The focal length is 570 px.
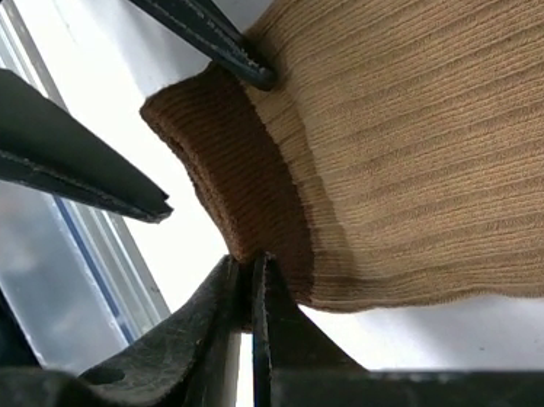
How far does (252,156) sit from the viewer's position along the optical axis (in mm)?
147

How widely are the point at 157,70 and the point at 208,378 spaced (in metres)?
0.154

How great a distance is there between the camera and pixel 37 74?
0.307 meters

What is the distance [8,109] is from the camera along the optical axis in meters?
0.143

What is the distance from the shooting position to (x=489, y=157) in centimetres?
11.1

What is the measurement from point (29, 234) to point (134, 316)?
0.575 feet

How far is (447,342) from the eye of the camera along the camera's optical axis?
14.7 centimetres

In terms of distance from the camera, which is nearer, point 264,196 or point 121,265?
point 264,196

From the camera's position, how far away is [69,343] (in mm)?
520

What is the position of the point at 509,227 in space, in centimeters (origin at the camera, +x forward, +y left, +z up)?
(11.5, -4.8, -0.5)

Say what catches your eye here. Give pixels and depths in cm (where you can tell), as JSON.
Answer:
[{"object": "long tan-brown ribbed sock", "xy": [520, 99], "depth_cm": 10.2}, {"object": "darker brown band", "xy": [229, 164]}]

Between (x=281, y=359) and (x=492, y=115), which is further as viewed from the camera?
(x=492, y=115)

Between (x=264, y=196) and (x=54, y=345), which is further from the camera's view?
(x=54, y=345)

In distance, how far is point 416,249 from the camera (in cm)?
13.2

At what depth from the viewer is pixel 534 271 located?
11.4cm

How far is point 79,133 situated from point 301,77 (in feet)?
0.216

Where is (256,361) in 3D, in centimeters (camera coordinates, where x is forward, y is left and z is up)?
(8.3, 0.2, -2.3)

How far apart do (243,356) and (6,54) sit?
30.3cm
